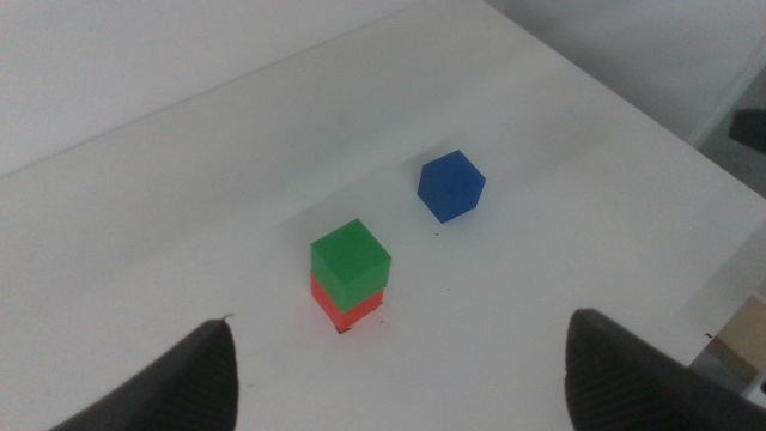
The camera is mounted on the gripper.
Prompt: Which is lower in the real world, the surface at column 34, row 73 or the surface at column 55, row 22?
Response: the surface at column 34, row 73

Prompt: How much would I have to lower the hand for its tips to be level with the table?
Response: 37.6cm

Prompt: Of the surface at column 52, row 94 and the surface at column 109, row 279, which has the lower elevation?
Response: the surface at column 109, row 279

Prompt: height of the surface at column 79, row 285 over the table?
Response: 0.0cm

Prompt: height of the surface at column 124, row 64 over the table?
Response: 7.9cm

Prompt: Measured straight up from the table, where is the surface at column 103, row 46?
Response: 10.9cm

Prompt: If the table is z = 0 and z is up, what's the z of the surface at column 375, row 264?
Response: 9.6cm

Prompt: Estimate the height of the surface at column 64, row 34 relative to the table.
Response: 13.6cm

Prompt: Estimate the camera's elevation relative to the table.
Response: 49.0cm

